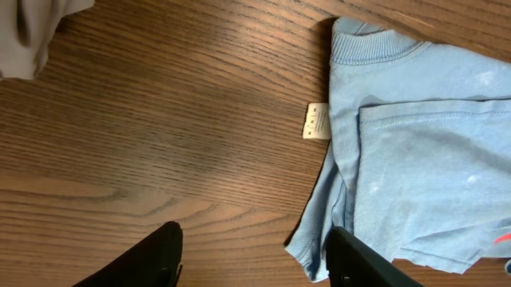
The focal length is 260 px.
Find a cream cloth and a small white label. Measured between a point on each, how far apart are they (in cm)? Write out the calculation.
Cream cloth: at (33, 32), depth: about 9.8 cm
Small white label: at (317, 122), depth: about 18.4 cm
Difference across the image: about 13.1 cm
Depth difference = 18.4 - 9.8 = 8.6 cm
Straight-line distance = sqrt(difference across the image^2 + depth difference^2) = sqrt(13.1^2 + 8.6^2) = 15.7 cm
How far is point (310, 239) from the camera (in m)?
0.226
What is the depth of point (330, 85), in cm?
15.9
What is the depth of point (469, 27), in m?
0.171
